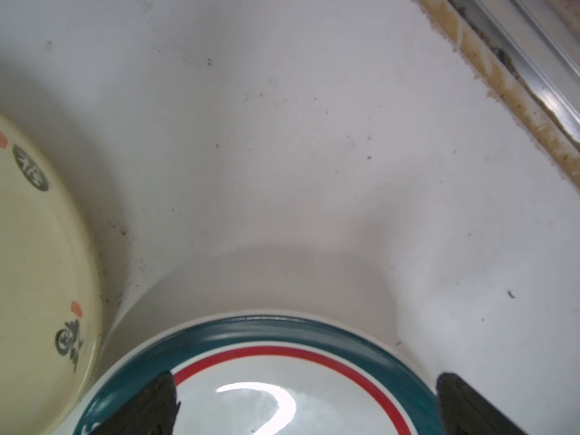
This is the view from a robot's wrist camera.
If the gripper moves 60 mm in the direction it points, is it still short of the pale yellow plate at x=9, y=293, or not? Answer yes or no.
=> No.
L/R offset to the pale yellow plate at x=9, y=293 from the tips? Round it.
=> Left 13 cm.
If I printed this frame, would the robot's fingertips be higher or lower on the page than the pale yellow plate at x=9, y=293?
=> Lower.
